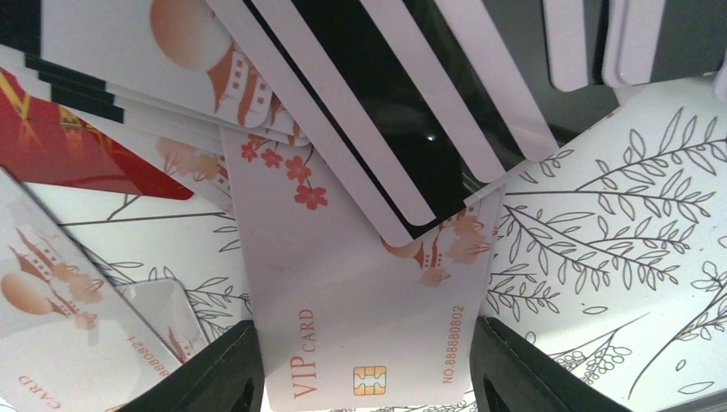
Would it be wrong to say the red-circled card at x=57, y=152 is in the right half of the picture?
[A] yes
[B] no
A

Which side of the red-circled card at x=57, y=152 is the inner side, facing the pale blossom-print VIP card at x=367, y=305, in the image, right or left?
[A] left
[B] right
B

